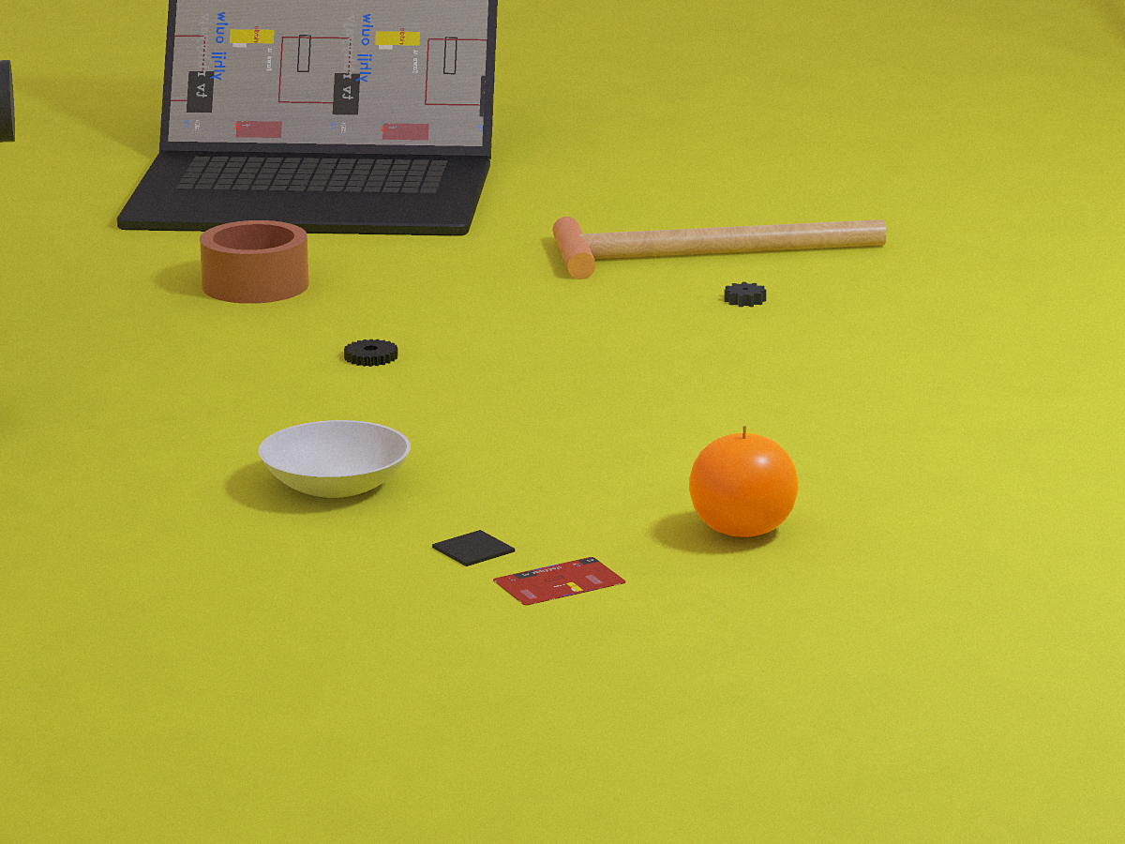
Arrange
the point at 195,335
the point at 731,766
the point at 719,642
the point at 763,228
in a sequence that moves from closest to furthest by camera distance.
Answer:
the point at 731,766 < the point at 719,642 < the point at 195,335 < the point at 763,228

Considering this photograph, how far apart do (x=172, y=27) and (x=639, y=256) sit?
64.2 centimetres

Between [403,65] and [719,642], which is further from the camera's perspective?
[403,65]

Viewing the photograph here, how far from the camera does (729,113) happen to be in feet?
12.01

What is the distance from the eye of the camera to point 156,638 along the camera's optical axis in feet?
7.95

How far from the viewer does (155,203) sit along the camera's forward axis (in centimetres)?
333.6

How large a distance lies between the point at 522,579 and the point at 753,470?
0.19 meters

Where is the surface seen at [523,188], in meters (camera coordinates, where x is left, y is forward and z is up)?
(0.040, 3.414, 0.237)

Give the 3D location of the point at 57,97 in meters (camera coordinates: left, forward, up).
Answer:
(0.562, 3.741, 0.362)

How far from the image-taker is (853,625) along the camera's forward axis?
7.987 ft

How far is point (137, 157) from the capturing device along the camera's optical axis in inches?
138.82

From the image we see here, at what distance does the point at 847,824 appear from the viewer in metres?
2.15

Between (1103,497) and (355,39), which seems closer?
(1103,497)

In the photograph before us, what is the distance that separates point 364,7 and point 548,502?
3.360 feet

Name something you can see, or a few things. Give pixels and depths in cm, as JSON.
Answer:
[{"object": "laptop", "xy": [322, 116], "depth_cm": 350.2}]

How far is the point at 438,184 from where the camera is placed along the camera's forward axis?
3387 millimetres

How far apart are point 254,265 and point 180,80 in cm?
50.3

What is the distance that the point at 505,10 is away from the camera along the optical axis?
408.2cm
